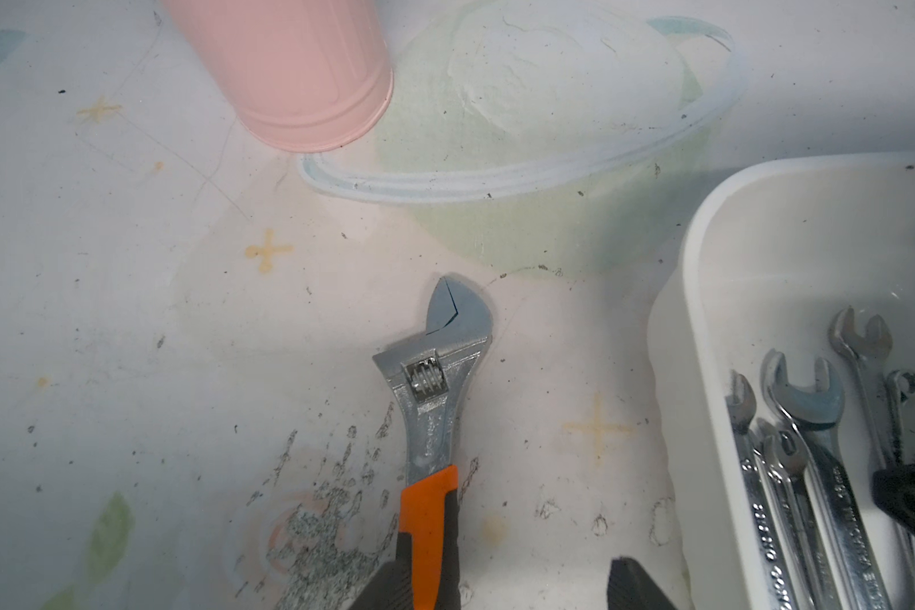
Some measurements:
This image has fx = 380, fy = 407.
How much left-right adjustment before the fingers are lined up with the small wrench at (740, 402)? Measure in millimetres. Right 110mm
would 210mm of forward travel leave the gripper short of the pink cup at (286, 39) Nope
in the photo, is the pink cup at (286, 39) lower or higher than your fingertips Higher
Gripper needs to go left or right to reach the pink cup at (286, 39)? Left
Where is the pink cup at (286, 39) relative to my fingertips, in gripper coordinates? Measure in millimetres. Left 95mm, up 123mm, forward 140mm
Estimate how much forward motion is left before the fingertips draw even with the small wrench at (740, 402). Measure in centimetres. 8.9cm
